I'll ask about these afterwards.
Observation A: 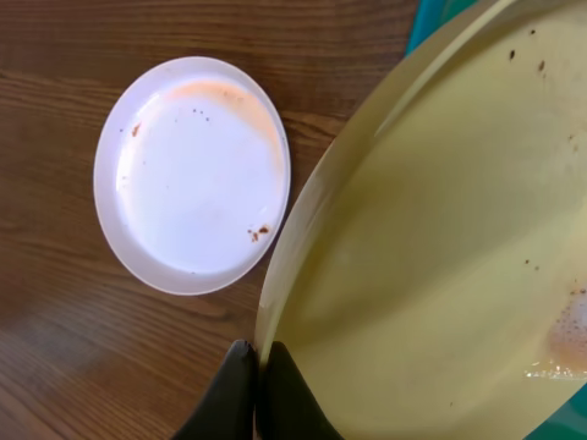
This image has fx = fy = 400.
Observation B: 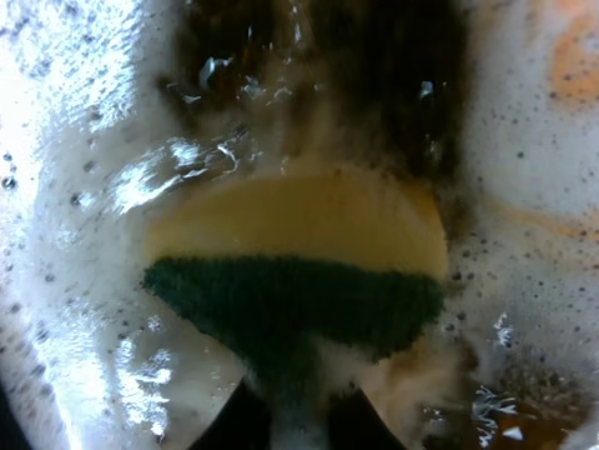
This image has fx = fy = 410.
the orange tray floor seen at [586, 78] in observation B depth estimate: 6.9 centimetres
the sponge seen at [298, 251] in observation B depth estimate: 7.3 centimetres
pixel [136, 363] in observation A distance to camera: 34.7 centimetres
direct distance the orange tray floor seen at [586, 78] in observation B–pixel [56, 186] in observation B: 9.5 centimetres
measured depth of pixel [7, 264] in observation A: 41.1 centimetres
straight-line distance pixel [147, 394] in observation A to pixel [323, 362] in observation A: 28.9 centimetres
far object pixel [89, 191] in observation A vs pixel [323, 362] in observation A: pixel [89, 191] in observation A
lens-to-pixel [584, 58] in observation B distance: 6.8 centimetres
